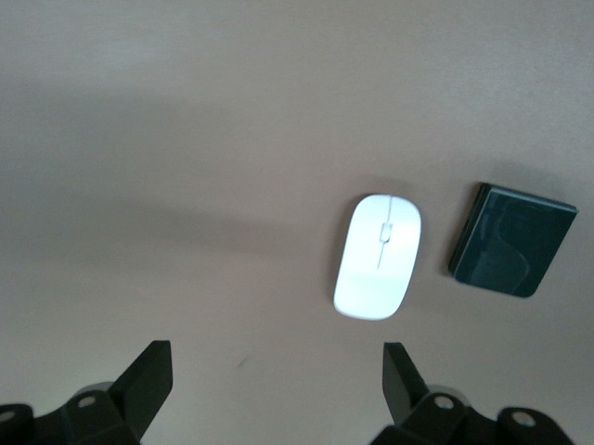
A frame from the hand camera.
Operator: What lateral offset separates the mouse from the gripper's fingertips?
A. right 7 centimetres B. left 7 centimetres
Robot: A
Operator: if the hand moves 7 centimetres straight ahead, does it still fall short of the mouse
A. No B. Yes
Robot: B
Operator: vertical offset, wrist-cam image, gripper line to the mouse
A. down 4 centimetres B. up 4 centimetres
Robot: B
